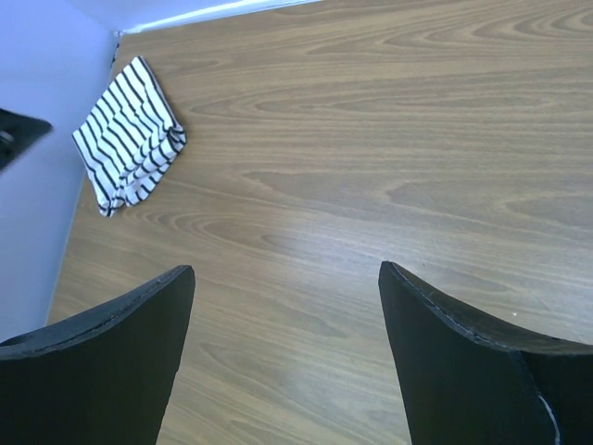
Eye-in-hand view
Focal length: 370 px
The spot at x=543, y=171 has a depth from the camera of 31 centimetres.
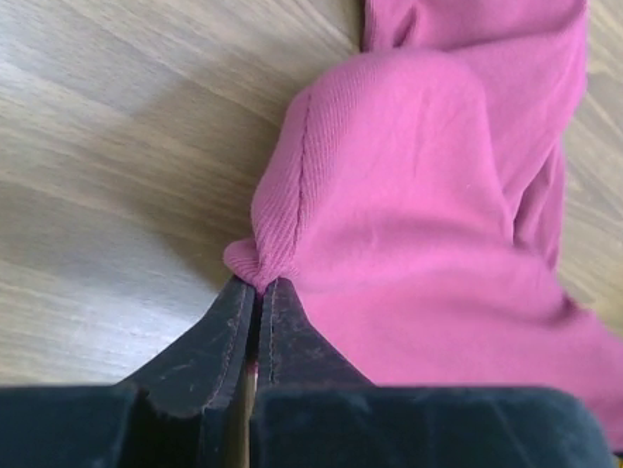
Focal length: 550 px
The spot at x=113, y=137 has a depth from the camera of 23 centimetres.
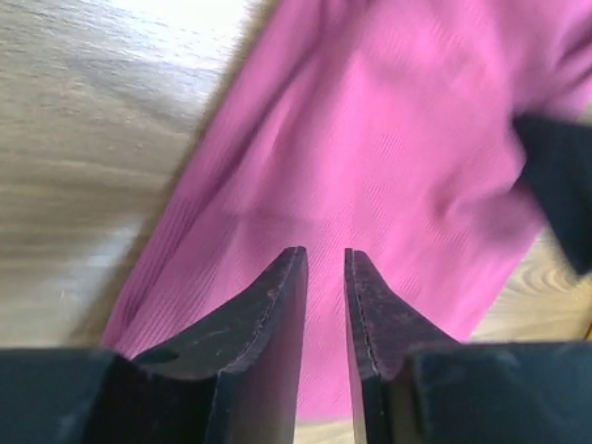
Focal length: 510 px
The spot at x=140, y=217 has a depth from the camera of 16 centimetres.
